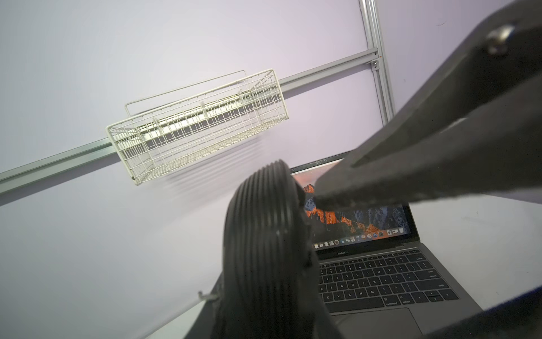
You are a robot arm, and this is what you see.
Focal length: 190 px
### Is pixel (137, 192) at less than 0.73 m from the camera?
Yes.

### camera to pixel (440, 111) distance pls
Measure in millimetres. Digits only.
60

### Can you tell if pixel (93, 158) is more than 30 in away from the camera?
No.

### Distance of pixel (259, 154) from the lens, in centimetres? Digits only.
50.8

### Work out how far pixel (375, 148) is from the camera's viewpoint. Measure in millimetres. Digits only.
63

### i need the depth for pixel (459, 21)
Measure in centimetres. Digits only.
42.1

